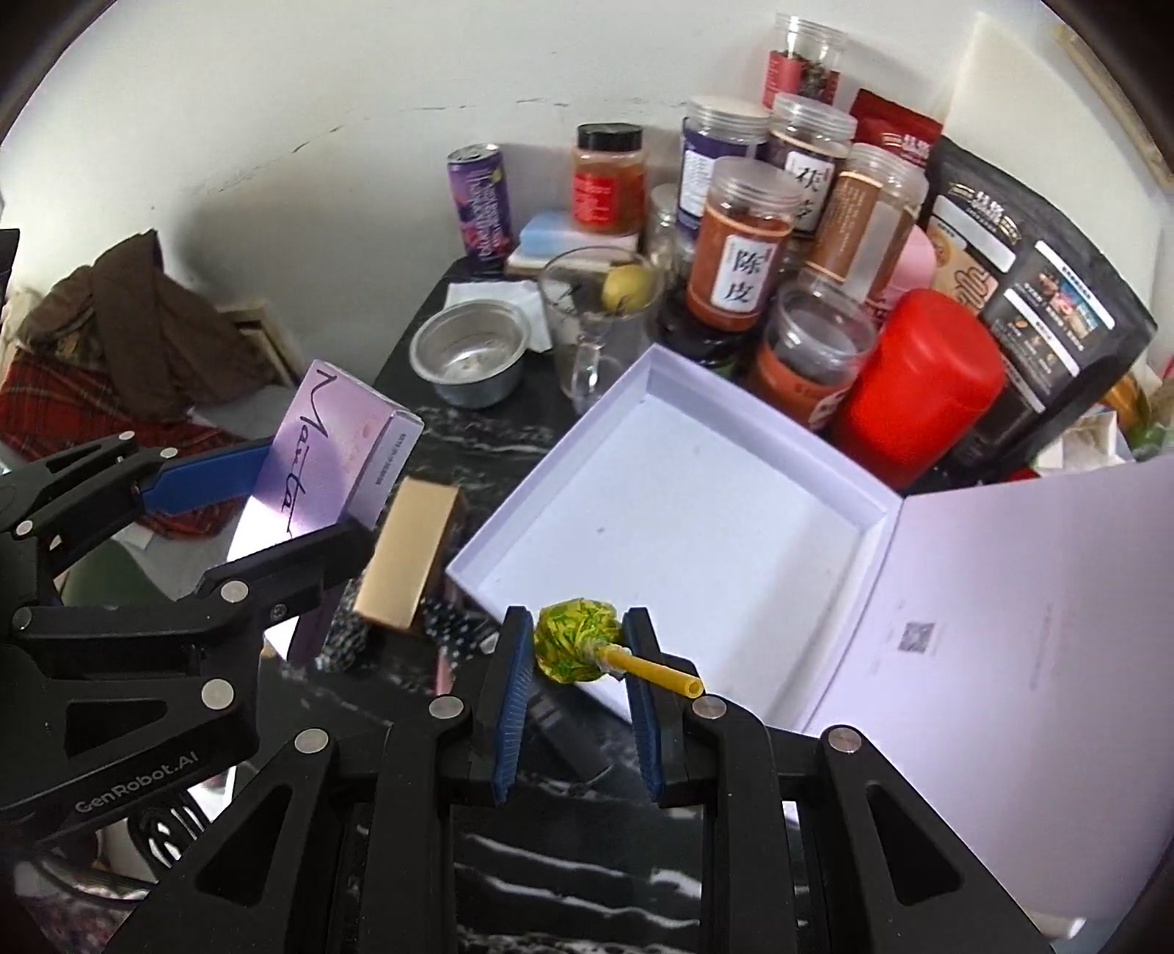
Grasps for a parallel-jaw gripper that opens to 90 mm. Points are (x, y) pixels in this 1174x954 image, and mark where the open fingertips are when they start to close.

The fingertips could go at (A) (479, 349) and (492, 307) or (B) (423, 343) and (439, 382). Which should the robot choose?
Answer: A

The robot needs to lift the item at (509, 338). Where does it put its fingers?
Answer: [[404, 361], [459, 363]]

